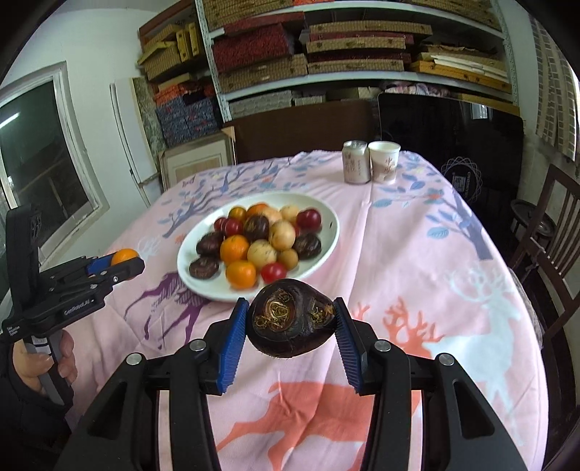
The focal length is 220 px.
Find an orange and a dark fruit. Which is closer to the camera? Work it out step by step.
Orange: pixel (240, 274), depth ≈ 26.8 cm
Dark fruit: pixel (290, 319), depth ≈ 10.3 cm
Compare the depths: 10.3 < 26.8
Answer: dark fruit
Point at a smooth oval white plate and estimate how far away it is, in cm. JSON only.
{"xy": [186, 252], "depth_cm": 34.1}
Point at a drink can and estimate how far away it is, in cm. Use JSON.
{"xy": [355, 151], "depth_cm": 43.7}
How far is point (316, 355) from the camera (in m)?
0.201
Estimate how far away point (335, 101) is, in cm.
100.8
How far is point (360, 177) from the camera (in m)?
0.468
